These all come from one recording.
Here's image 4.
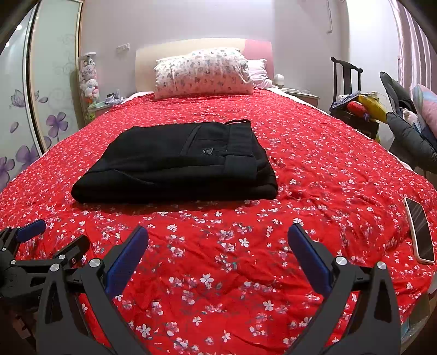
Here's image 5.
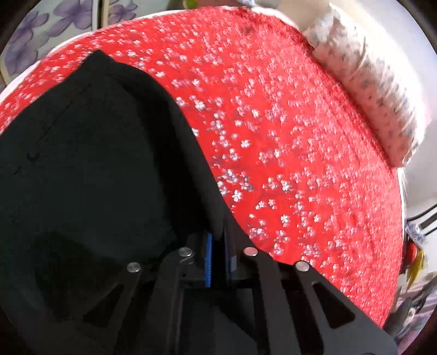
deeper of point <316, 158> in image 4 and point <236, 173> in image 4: point <316, 158> in image 4
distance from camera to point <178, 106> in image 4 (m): 0.805
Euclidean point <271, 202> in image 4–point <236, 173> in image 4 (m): 0.058
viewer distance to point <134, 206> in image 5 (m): 0.113
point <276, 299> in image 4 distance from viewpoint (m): 0.107
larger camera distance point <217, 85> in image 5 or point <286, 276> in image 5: point <217, 85> in image 5
